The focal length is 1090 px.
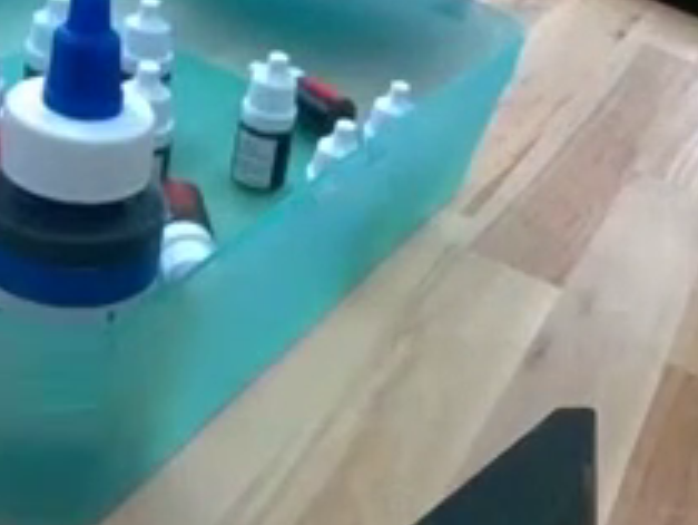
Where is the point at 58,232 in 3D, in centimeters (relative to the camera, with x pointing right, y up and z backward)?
(-5.6, 0.6, -24.0)

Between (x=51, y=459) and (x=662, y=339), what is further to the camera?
(x=662, y=339)

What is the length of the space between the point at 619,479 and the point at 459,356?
0.070 metres

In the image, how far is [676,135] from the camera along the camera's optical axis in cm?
54.0

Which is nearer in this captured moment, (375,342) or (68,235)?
(68,235)

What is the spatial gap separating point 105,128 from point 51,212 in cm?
2.1

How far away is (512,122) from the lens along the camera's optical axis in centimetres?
51.3

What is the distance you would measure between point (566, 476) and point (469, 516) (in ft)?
0.036

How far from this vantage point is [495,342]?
36.7 centimetres

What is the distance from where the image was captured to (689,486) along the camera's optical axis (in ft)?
1.041

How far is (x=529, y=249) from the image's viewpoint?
42.0 centimetres

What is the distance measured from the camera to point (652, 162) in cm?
50.7

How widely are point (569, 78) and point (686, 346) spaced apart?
228 mm

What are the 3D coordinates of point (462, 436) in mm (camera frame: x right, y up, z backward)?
(34, -52, -323)

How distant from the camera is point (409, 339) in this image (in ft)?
1.176

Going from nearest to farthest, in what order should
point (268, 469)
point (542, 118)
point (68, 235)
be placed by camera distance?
point (68, 235) < point (268, 469) < point (542, 118)

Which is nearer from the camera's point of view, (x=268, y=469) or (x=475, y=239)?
(x=268, y=469)

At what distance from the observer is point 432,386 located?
1.118 feet

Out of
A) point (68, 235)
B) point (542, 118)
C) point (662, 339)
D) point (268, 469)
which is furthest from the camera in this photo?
point (542, 118)

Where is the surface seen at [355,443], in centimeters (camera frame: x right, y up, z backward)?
(0.3, -5.1, -31.6)

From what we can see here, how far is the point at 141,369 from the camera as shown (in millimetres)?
263

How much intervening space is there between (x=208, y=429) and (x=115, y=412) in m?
0.049

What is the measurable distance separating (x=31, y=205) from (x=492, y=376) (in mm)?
160
